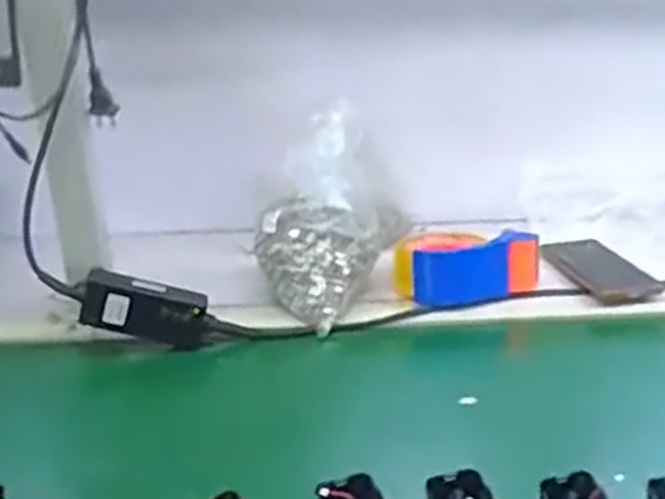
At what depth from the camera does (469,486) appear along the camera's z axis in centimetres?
60.2

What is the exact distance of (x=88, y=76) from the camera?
2.685 feet

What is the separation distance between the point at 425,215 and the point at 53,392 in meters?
0.516

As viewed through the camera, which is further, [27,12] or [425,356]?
[425,356]

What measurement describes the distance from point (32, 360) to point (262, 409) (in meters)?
0.242

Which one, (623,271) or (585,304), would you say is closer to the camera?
(585,304)

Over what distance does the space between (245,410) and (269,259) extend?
0.515ft

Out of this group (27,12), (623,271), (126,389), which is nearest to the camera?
(27,12)

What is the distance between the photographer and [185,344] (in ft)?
2.837

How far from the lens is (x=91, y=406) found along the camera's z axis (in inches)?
35.74

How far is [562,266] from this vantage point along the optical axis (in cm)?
102.8

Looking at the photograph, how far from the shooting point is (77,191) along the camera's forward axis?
84.6 centimetres

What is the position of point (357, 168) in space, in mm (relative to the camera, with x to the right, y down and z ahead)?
(26, -83, 914)

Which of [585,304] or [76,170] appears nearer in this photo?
[76,170]

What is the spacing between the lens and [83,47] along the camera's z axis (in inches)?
31.63

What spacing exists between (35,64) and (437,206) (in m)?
0.541

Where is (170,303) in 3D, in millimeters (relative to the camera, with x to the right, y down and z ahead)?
(-154, 52, 837)

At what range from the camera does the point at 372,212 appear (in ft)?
3.056

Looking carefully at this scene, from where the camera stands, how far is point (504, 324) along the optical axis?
924 mm

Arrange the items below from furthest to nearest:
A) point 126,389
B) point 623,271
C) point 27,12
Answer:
point 623,271
point 126,389
point 27,12

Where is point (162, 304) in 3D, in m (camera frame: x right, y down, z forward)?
(-0.161, 0.053, 0.837)

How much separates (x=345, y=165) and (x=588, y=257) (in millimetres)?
356

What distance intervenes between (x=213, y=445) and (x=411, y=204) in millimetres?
443
